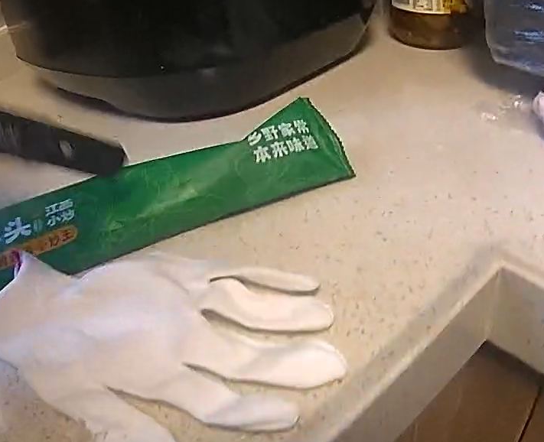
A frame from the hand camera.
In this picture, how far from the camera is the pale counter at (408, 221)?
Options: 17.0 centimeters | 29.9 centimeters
29.9 centimeters

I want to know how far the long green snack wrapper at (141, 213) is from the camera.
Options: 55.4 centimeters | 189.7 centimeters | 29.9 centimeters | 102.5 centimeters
29.9 centimeters

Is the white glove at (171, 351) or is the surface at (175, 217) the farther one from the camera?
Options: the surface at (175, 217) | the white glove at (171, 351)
the surface at (175, 217)

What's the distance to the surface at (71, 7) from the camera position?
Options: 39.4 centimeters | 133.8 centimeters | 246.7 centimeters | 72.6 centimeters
39.4 centimeters

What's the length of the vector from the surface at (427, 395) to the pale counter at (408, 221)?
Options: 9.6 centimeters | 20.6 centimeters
9.6 centimeters

